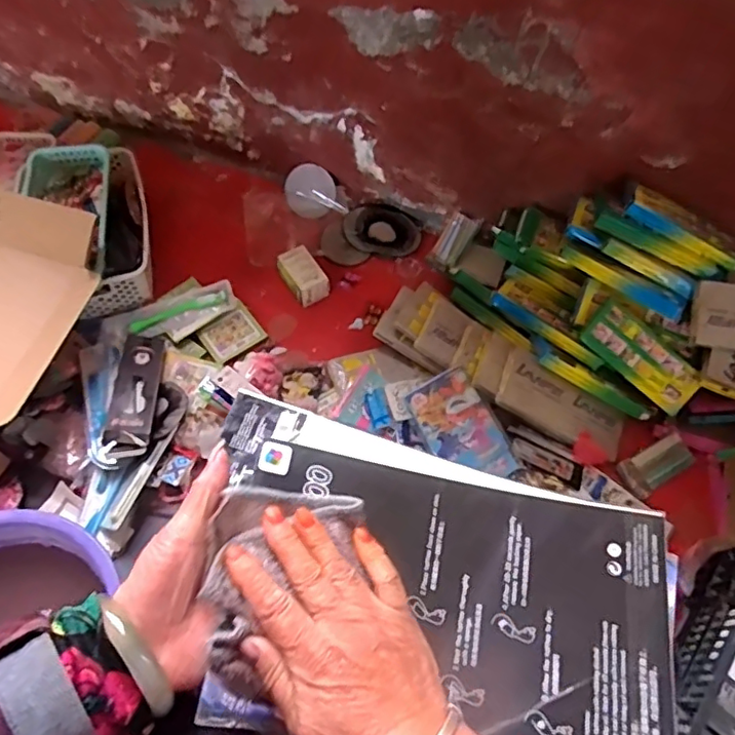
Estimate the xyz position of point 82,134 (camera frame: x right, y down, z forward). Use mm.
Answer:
(-529, -432, 1110)

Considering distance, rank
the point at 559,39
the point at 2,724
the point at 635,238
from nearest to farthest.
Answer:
the point at 2,724 → the point at 559,39 → the point at 635,238

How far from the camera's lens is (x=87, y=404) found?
2.787 feet

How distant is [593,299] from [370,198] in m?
0.435

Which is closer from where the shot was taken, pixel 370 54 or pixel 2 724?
pixel 2 724

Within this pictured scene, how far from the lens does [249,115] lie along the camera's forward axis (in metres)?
1.012

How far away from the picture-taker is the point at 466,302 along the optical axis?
93.6cm

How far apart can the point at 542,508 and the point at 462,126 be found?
2.219 ft

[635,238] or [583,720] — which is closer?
[583,720]

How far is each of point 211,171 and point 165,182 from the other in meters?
0.089

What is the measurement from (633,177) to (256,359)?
61.4 centimetres

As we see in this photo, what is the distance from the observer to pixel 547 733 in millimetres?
346

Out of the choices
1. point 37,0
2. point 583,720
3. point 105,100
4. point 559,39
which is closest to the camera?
point 583,720

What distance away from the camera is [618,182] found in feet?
2.856

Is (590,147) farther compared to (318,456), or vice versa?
(590,147)

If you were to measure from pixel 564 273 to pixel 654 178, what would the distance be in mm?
178

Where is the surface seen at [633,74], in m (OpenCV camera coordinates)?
(0.331, -0.364, 0.742)

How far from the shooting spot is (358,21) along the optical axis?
792 mm

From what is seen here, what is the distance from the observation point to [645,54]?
28.27 inches

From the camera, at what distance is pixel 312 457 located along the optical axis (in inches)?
15.52

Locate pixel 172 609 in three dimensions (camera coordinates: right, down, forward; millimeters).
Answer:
(-107, 133, 329)

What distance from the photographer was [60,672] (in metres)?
0.300

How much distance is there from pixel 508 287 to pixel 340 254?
312mm
